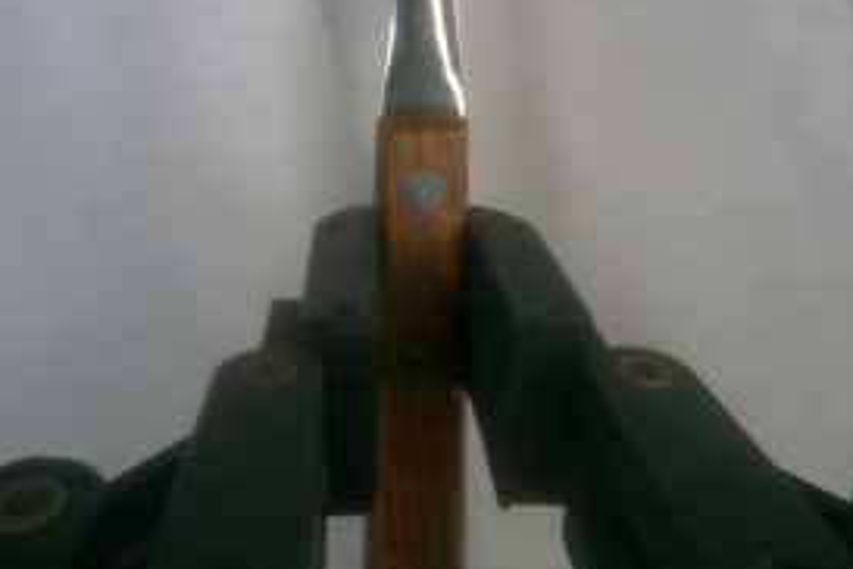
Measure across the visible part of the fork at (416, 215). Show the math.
Actual size: about 1.2 cm
Endpoints: (379, 215), (466, 216)
Size in the image = sqrt((466 - 379)^2 + (216 - 215)^2) = 87 px
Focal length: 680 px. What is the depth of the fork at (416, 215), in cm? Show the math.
Depth = focal length * actual size / size in the image = 680 * 1.2 / 87 = 9.4 cm
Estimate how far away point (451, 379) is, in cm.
9.0
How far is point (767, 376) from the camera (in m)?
0.141
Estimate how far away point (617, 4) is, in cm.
14.4
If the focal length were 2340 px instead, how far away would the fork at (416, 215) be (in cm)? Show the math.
Depth = focal length * actual size / size in the image = 2340 * 1.2 / 87 = 32.3 cm
